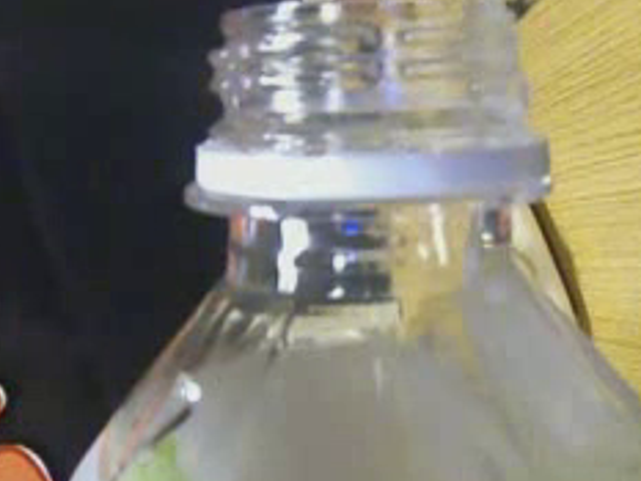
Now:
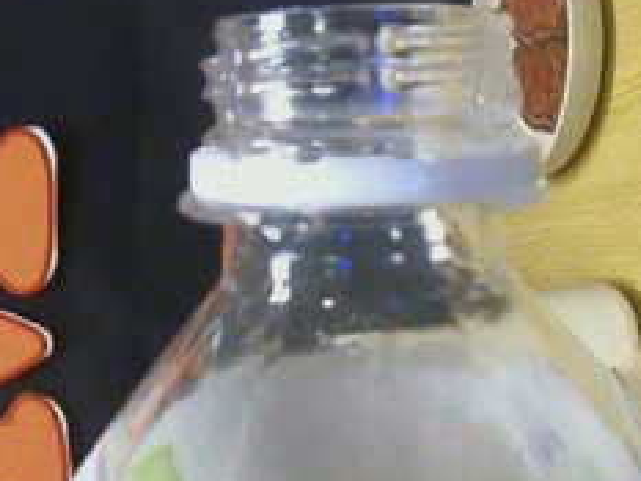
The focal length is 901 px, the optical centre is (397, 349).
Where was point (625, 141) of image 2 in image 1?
hidden
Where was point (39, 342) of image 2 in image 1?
out of view
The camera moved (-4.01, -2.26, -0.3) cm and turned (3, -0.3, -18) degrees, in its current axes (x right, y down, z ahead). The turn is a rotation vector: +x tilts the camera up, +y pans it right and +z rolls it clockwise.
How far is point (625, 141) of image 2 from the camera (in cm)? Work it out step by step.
In image 1: hidden, so can't triangulate
Depth ≈ 46.7 cm
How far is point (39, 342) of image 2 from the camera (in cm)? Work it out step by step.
In image 1: out of view, so can't triangulate
Depth ≈ 70.2 cm
